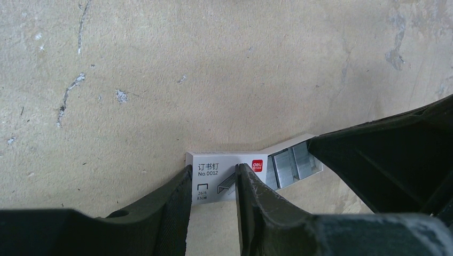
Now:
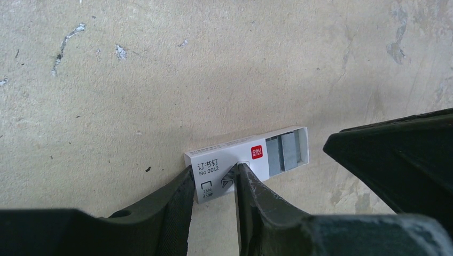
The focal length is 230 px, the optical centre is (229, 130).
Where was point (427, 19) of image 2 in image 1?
[425, 21]
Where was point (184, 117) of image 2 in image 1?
[187, 150]
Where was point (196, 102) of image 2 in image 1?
[198, 135]
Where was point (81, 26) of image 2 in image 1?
[82, 76]
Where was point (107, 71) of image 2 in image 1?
[109, 116]
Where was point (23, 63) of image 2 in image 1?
[28, 120]
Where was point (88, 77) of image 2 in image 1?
[91, 124]
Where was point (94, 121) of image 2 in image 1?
[101, 166]
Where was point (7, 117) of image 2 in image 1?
[18, 172]
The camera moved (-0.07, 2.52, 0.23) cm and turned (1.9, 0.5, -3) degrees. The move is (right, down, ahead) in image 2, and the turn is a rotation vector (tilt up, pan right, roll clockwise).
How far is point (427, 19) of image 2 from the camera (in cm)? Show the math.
In image 1: (425, 21)
Lens distortion: small
Corrected for the turn = (425, 21) rotated by (-1.9, -0.5, 3) degrees = (424, 41)
Parallax in y = 41 − 19 = 22 px
Pixels from centre = 41 − 130 = -89 px
Depth = (focal length × move down − pixels from centre × move ahead) / parallax = (230 × 2.52 − (-89) × 0.23) / 22 = (579.6 − (-20.47)) / 22 = 600.07 / 22 = 27.3 cm
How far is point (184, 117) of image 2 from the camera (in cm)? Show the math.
In image 1: (187, 150)
Lens distortion: small
Corrected for the turn = (187, 150) rotated by (-1.9, -0.5, 3) degrees = (184, 155)
Parallax in y = 155 − 117 = 38 px
Pixels from centre = 155 − 130 = 25 px
Depth = (focal length × move down − pixels from centre × move ahead) / parallax = (230 × 2.52 − 25 × 0.23) / 38 = (579.6 − 5.75) / 38 = 573.85 / 38 = 15.1 cm
